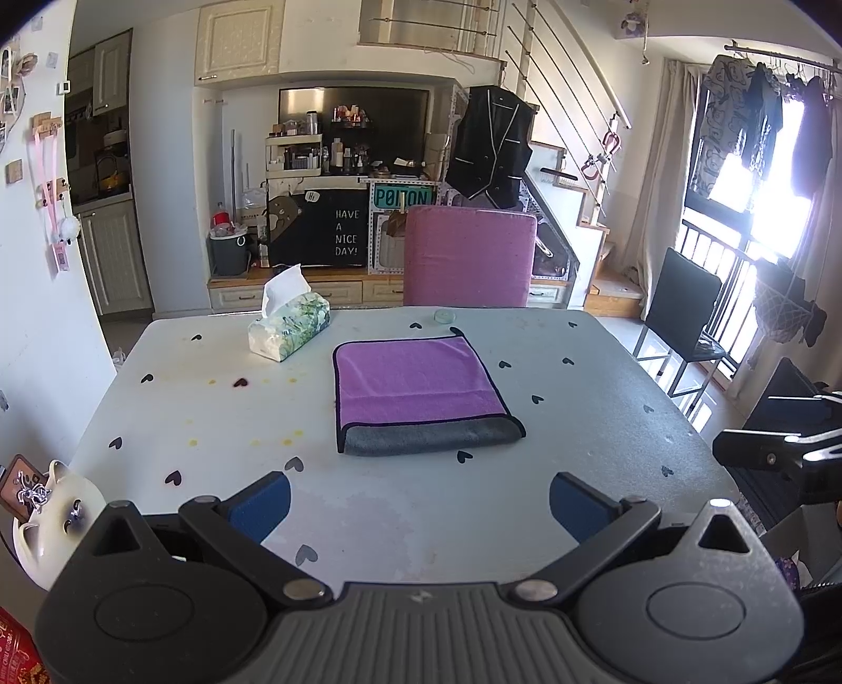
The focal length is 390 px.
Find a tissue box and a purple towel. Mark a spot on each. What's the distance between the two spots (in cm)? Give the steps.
Tissue box: at (290, 332), depth ≈ 71.5 cm
Purple towel: at (416, 379), depth ≈ 71.6 cm
Offset in the image plane ≈ 25.7 cm
Depth offset = 71.6 - 71.5 = 0.1 cm
Straight-line distance = √(offset in the image plane² + depth offset²) = √(25.7² + 0.1²) = 25.7 cm
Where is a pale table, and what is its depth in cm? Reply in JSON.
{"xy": [211, 421], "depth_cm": 58.3}
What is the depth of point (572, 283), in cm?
254.0
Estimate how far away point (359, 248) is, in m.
2.224
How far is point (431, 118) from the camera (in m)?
2.110
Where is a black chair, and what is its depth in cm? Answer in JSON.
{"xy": [679, 316], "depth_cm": 161.9}
